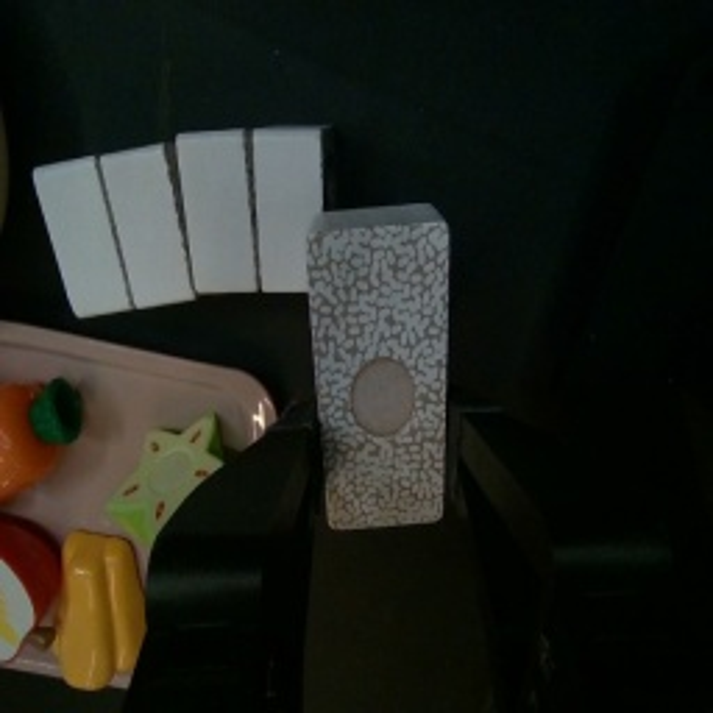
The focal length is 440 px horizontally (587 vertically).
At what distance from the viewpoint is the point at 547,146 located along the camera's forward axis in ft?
0.519

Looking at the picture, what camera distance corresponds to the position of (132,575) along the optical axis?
0.221m

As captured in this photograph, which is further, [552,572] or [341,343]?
[341,343]

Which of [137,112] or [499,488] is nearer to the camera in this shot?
[499,488]

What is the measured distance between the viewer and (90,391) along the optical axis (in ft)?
0.633

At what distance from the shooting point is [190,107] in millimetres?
163

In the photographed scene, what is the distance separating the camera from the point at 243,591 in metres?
0.070

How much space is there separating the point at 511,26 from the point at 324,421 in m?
0.120

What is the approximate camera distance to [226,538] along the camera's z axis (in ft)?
0.243

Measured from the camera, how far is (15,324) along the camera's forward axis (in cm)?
17.9

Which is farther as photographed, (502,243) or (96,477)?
(96,477)

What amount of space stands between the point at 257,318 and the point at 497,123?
4.32 inches

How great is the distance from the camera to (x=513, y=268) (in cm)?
17.1

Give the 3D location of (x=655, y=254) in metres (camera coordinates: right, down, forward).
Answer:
(0.106, -0.027, 0.155)

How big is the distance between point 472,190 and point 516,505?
0.105 m

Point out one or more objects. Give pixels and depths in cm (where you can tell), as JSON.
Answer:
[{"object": "rice box", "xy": [382, 369]}, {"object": "pink tray", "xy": [126, 391], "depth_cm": 19.1}]

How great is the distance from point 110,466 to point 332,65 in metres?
0.166

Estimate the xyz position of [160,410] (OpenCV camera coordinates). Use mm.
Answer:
(-88, 19, 193)
